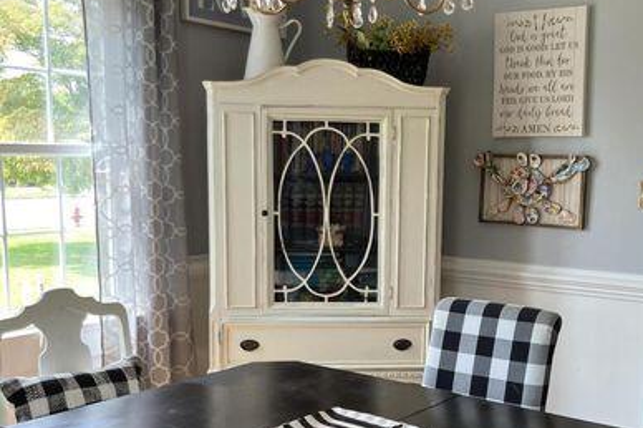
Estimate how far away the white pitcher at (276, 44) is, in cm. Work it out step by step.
Edge pixels: (250, 9), (250, 79)
Real span: about 28.2 cm
Span in pixels = 79 - 9 = 70 px
Focal length: about 850 px
Distance = focal length * real span / span in pixels = 850 * 28.2 / 70 = 342.4 cm
